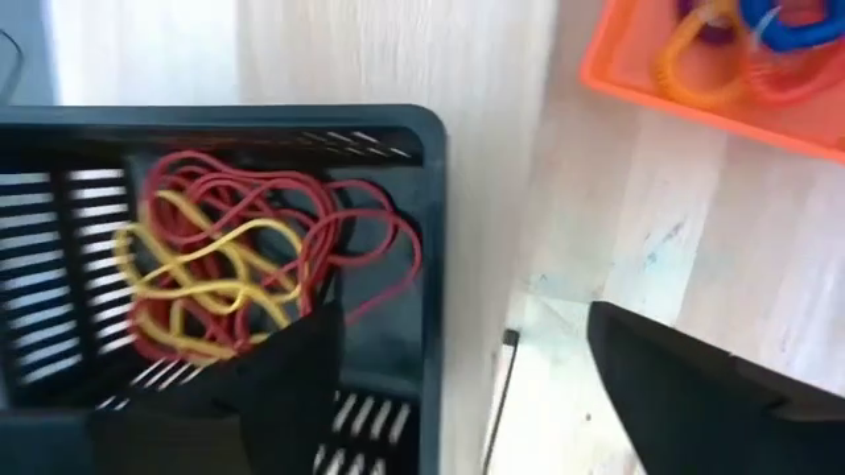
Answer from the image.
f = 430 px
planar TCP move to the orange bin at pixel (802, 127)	0.19 m to the right, 0.04 m up
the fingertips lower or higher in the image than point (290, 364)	higher
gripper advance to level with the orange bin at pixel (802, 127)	0.14 m
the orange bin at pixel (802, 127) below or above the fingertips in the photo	above
